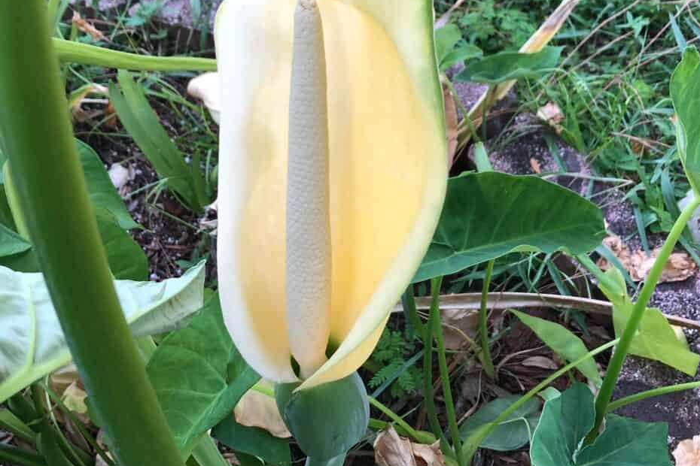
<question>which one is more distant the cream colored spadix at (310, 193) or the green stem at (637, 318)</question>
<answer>The green stem</answer>
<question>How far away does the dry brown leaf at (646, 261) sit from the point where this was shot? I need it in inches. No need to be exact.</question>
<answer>About 31 in</answer>
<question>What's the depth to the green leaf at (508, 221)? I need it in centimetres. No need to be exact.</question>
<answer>About 59 cm</answer>
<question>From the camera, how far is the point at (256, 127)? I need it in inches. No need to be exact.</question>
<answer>About 18 in</answer>
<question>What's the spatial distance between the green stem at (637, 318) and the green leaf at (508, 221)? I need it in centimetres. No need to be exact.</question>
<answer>About 8 cm</answer>
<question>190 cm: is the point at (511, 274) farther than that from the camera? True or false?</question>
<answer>False</answer>
